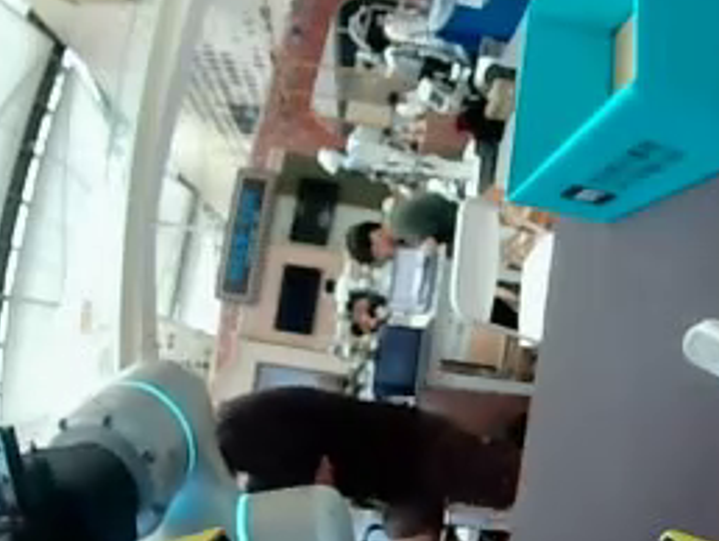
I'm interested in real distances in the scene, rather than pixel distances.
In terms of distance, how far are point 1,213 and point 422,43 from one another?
5.855 meters

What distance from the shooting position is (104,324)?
7.243 meters

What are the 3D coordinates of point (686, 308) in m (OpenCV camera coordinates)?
(0.305, 0.031, 0.489)

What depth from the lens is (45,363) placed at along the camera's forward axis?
7.167 m

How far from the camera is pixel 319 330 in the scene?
711.6 cm

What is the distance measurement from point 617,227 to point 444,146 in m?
4.716

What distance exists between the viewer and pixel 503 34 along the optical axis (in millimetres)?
4418

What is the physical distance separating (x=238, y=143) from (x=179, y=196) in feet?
3.580

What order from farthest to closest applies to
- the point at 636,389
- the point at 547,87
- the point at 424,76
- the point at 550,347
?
the point at 424,76 → the point at 550,347 → the point at 547,87 → the point at 636,389

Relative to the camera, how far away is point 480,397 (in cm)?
249.5

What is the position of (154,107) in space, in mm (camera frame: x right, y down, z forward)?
(-2591, -2052, 6857)

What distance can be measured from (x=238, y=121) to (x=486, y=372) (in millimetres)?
5944

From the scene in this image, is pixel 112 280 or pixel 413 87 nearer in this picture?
pixel 413 87

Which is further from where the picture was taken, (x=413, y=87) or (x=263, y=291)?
(x=263, y=291)

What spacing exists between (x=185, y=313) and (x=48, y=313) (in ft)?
6.467

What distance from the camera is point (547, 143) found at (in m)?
0.723

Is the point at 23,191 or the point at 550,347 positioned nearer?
the point at 550,347

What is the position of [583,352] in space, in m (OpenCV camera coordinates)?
(0.296, 0.107, 0.732)

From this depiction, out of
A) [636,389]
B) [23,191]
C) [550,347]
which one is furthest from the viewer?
[23,191]

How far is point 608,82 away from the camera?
731 mm

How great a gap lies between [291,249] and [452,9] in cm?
369.6

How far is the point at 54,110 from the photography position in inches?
284.30

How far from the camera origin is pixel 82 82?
726.5 centimetres
